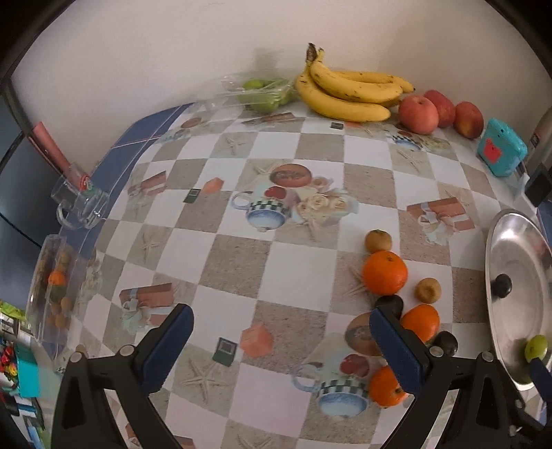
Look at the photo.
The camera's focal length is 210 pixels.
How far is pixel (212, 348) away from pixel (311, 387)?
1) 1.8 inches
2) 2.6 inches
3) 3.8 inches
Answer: 3
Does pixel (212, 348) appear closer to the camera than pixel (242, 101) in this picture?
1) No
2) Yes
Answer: 2
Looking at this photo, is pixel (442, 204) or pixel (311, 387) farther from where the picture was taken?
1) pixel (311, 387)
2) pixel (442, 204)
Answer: 2
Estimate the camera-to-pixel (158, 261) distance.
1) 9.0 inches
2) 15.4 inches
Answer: 1
